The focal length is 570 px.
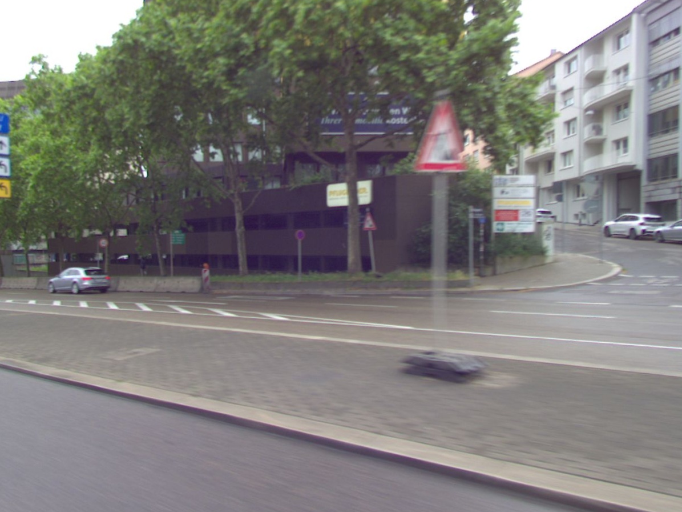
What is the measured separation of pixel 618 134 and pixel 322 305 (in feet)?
126

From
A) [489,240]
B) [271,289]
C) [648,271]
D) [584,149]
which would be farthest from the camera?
[584,149]

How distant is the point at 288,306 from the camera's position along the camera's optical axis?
18.4 meters

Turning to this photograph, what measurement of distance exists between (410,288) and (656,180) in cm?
3041

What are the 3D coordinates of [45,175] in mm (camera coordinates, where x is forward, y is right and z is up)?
(30599, -16408, 4318)

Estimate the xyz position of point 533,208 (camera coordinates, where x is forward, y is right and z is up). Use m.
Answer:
(27.78, 9.08, 2.17)

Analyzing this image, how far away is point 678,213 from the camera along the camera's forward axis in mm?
40647

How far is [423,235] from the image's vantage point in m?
30.2

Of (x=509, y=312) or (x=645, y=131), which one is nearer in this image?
(x=509, y=312)

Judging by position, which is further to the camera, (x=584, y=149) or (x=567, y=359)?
(x=584, y=149)

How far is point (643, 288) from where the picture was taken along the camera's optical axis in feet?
64.5

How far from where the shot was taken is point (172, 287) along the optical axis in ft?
98.2

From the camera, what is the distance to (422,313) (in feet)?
49.3

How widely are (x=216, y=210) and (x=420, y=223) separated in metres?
16.8

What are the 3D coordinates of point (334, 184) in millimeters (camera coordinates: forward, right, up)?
(32950, -396, 3997)

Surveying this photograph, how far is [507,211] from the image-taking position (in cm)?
2761

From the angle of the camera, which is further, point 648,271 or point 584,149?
point 584,149

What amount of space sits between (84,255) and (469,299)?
191ft

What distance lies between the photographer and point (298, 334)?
420 inches

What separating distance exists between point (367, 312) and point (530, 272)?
1293 cm

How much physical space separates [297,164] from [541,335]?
30.6 m

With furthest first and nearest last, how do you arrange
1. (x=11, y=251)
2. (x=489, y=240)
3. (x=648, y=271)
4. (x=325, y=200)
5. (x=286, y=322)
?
(x=11, y=251)
(x=325, y=200)
(x=489, y=240)
(x=648, y=271)
(x=286, y=322)

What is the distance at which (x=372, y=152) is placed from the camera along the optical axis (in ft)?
125
